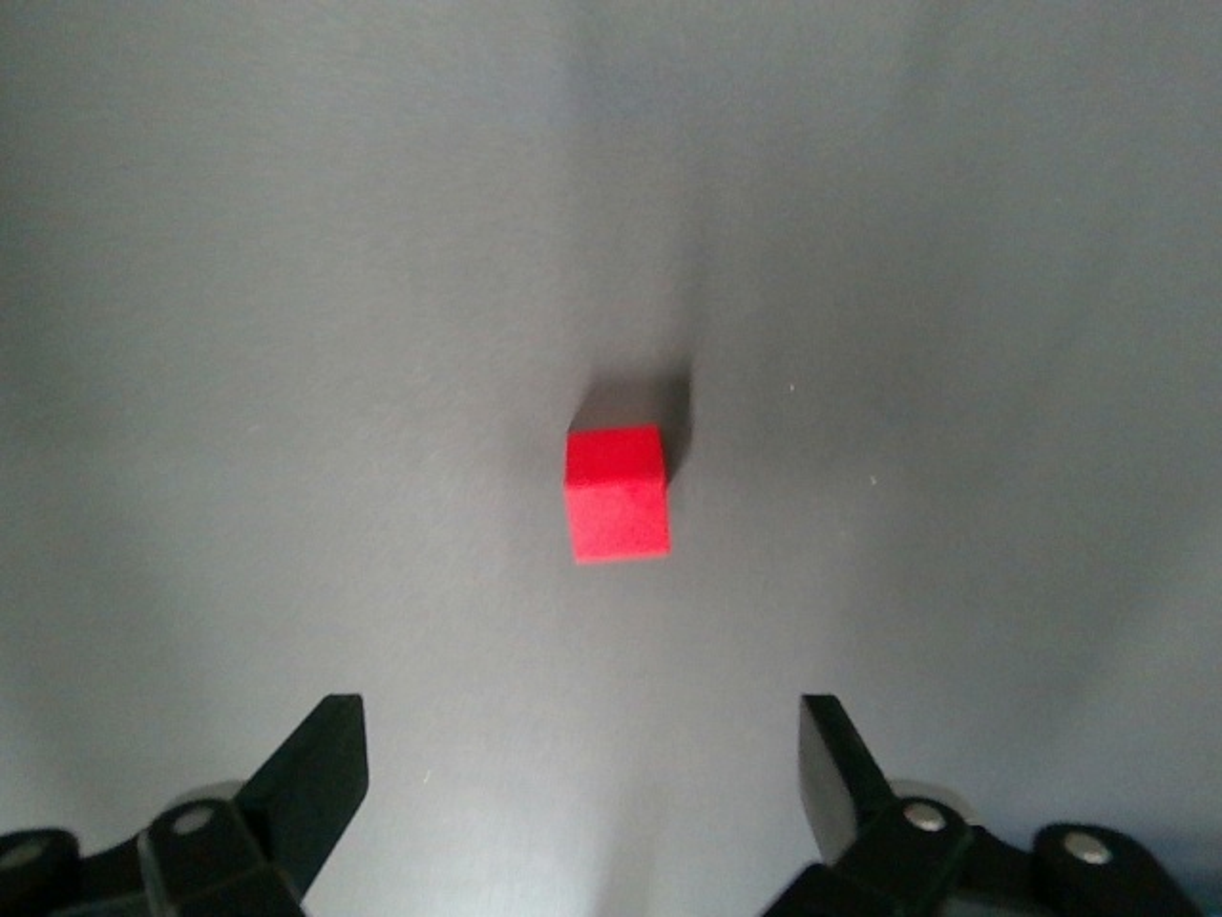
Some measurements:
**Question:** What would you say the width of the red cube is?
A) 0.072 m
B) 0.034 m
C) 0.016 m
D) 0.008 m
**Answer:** B

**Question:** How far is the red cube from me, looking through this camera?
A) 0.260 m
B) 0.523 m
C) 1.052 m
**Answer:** A

